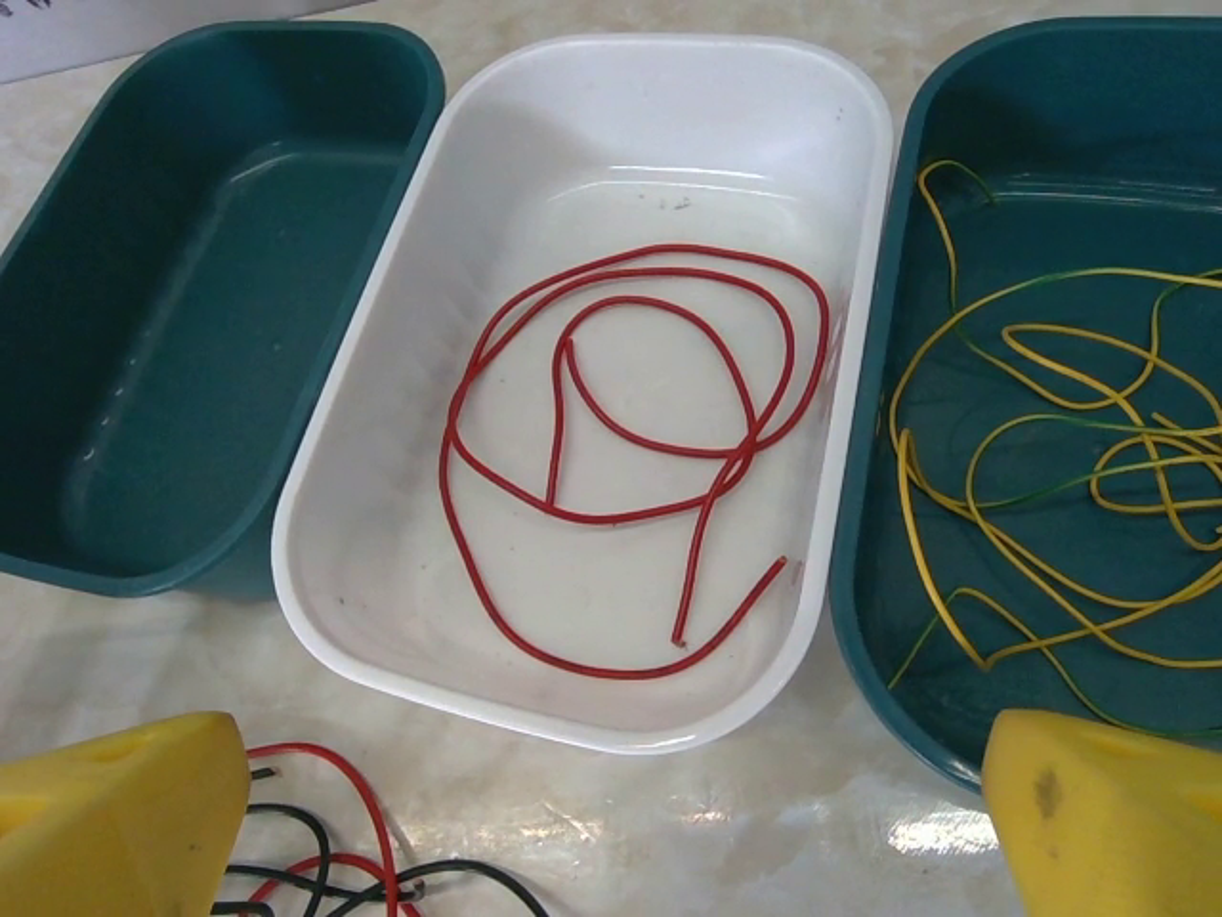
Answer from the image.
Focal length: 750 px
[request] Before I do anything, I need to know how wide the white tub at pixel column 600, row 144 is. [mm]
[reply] Looks like 162 mm.
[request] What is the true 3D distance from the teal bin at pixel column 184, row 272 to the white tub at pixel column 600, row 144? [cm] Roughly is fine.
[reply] Somewhere around 21 cm.
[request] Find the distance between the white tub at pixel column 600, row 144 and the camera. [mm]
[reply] I'd say 319 mm.
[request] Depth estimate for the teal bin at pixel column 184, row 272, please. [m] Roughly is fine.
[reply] I'd estimate 0.36 m.
